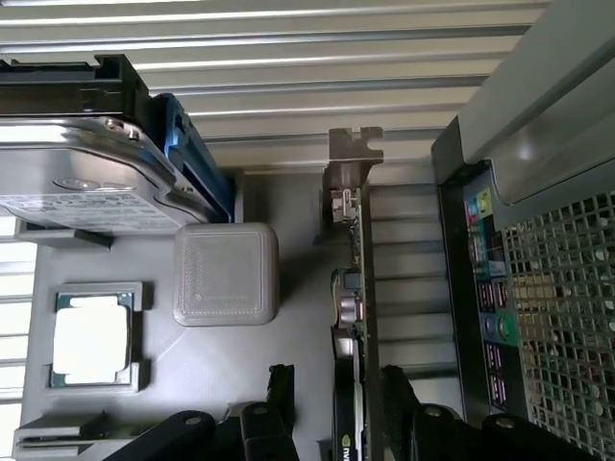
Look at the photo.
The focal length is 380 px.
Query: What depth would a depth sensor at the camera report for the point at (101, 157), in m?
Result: 0.116 m.
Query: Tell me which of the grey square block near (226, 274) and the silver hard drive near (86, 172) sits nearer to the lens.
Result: The grey square block.
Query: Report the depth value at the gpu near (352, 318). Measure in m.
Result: 0.171 m.
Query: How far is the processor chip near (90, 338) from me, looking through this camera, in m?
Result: 0.220 m.
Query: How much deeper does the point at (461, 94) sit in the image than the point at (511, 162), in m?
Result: 0.075 m.
